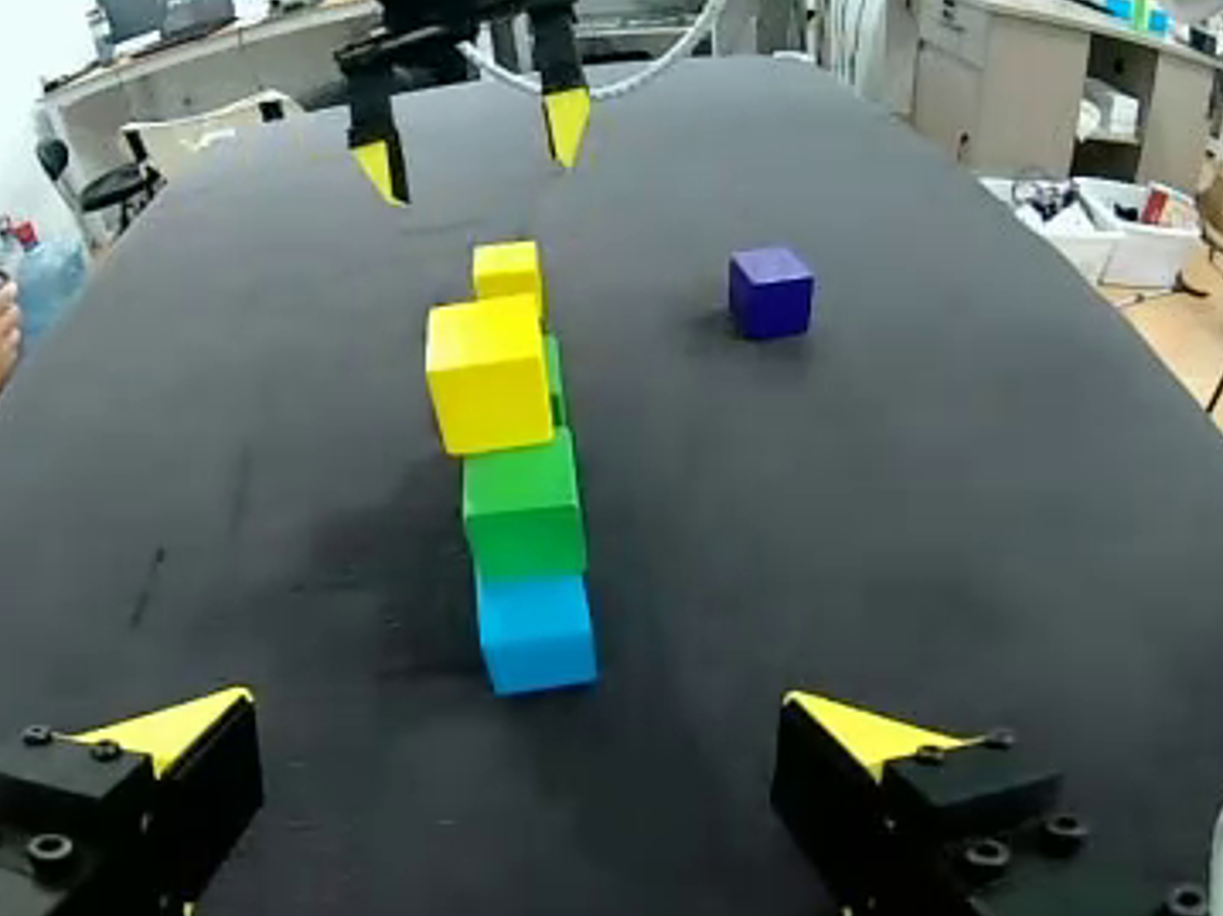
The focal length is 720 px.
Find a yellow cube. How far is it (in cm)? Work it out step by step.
Position in the image: (485, 342)
Edges: (476, 300), (497, 449)
Apparent span = √((497 − 476)² + (449 − 300)²) = 150 px
True span ≈ 4.2 cm
Distance = focal length × true span / apparent span = 720 × 4.2 / 150 = 20.2 cm
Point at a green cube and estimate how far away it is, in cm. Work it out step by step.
Position in the image: (522, 519)
Edges: (514, 449), (530, 578)
Apparent span = √((530 − 514)² + (578 − 449)²) = 130 px
True span ≈ 3.6 cm
Distance = focal length × true span / apparent span = 720 × 3.6 / 130 = 19.9 cm
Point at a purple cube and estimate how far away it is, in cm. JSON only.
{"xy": [771, 287], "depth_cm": 29.6}
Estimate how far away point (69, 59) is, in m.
2.255
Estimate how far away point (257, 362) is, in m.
0.360
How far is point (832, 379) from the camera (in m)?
0.288
